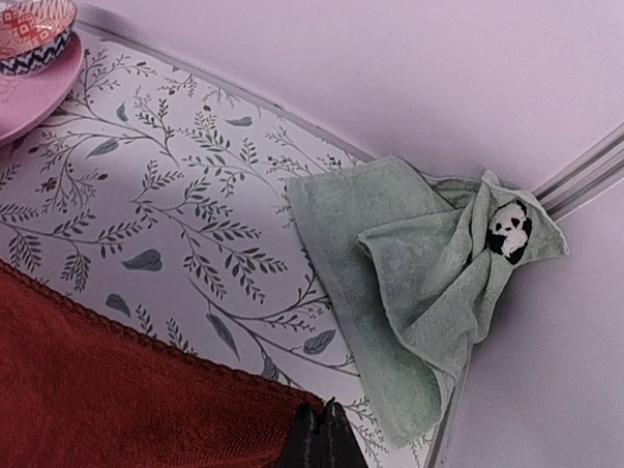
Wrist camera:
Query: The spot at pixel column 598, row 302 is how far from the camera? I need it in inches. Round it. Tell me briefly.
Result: About 9 inches from the camera.
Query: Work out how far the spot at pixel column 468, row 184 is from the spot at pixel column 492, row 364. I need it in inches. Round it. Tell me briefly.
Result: approx 8 inches
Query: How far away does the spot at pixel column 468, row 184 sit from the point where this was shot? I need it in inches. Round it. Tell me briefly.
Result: 14 inches or so.
